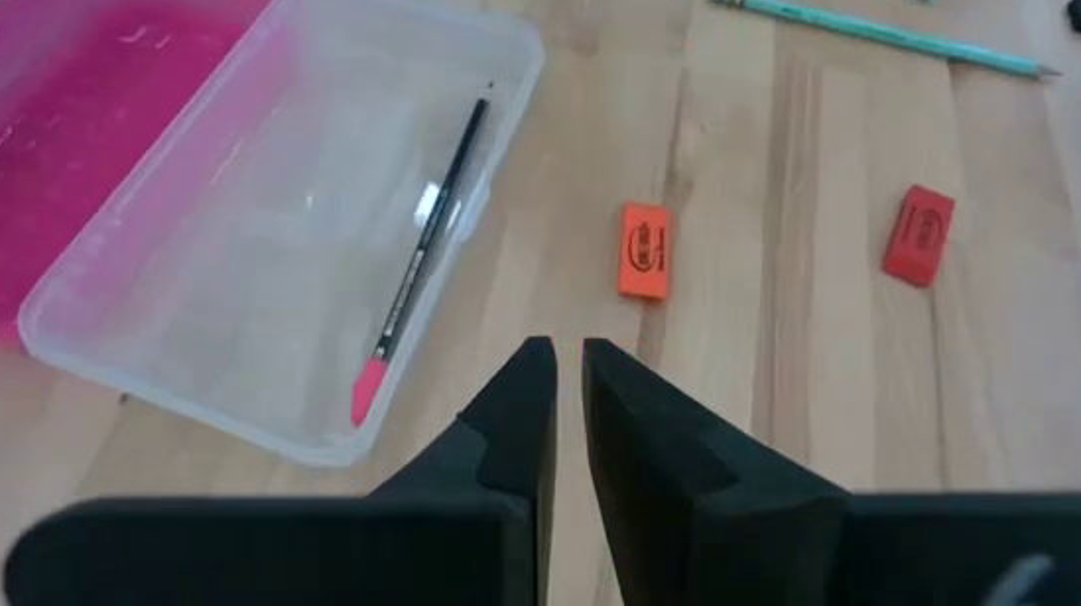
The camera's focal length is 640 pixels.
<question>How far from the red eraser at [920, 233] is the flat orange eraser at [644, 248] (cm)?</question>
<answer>12.2 cm.</answer>
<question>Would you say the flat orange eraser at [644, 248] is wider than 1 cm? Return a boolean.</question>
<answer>True</answer>
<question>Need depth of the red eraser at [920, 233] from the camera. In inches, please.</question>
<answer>10.9 in.</answer>
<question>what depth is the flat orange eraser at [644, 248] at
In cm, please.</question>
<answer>26.9 cm.</answer>
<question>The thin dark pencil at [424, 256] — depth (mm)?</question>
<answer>265 mm.</answer>
